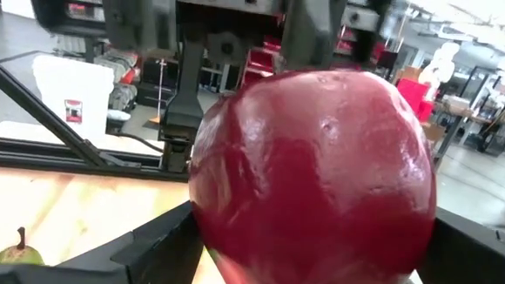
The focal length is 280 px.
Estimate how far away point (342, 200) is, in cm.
6.5
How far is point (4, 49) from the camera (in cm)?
323.4
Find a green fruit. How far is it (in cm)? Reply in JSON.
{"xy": [20, 253], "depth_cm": 25.4}
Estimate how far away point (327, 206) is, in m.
0.065
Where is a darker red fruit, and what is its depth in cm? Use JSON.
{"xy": [312, 182], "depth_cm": 6.5}
